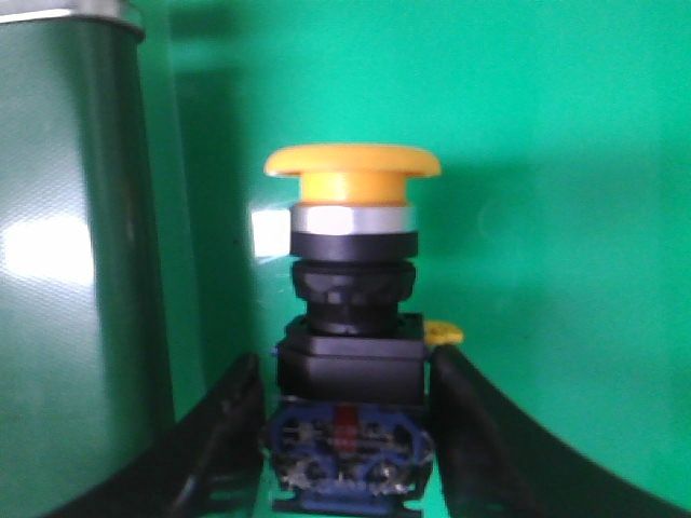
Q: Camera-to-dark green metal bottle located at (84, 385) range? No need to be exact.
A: 5 inches.
